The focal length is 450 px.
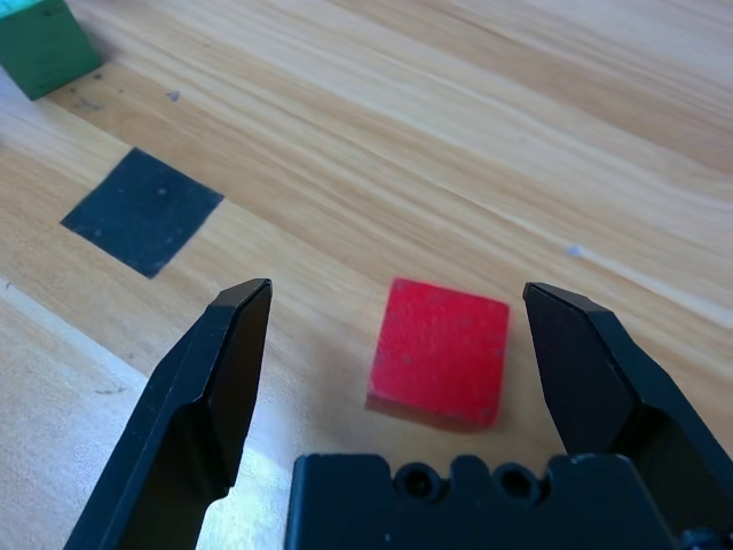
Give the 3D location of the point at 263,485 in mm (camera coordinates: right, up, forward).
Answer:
(-32, -71, 152)

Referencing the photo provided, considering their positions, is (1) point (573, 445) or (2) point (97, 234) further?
(2) point (97, 234)

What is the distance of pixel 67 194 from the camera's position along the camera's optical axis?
20.7 cm

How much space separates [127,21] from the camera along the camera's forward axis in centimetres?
26.0

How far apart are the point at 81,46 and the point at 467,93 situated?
7.72 inches

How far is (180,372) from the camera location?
0.081 metres

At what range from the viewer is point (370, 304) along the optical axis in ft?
0.593

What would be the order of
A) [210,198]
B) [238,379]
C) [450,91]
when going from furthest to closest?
[450,91] → [210,198] → [238,379]

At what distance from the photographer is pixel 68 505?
0.491 feet

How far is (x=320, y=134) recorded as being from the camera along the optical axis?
0.725ft

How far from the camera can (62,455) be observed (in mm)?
157

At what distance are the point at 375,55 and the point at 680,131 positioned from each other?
158mm

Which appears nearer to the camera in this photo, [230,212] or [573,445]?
[573,445]

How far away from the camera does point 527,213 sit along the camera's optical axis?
7.80 inches

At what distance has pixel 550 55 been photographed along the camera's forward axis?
242 millimetres

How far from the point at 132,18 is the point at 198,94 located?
7.9 centimetres

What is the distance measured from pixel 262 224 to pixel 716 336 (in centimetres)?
18.7

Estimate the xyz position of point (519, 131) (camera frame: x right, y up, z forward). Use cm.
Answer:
(7.8, 7.0, 21.9)

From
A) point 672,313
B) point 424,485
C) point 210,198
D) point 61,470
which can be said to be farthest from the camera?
point 210,198

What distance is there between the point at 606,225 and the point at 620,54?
4.47 inches

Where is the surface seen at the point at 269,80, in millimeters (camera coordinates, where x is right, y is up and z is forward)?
(-47, 103, 238)

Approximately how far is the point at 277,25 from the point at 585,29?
0.571 ft

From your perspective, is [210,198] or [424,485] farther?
[210,198]
